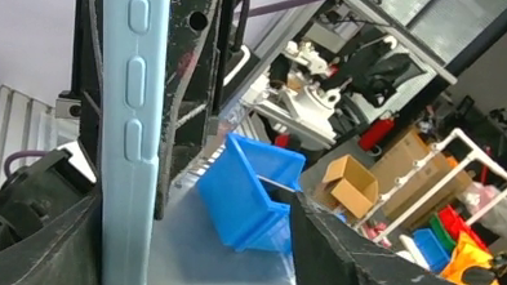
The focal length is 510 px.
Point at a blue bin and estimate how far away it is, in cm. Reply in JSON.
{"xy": [248, 218], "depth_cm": 76.0}
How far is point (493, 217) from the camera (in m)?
3.700
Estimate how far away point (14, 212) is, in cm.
42.5
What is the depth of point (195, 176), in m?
0.900
